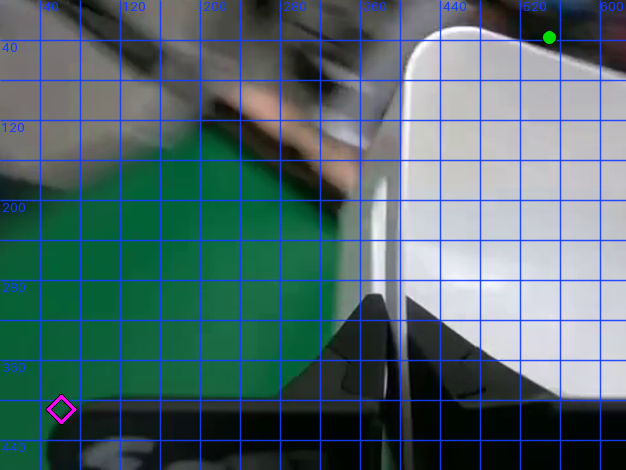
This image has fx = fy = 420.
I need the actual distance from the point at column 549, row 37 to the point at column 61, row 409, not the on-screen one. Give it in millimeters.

641

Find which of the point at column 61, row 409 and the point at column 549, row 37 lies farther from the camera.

point at column 549, row 37

